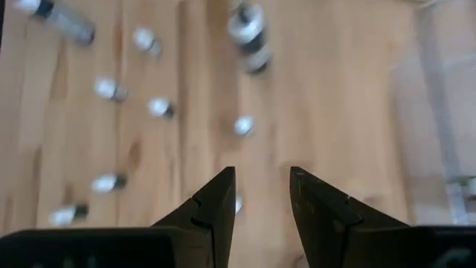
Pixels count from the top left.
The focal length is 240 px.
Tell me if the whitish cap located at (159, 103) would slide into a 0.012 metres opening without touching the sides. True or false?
False.
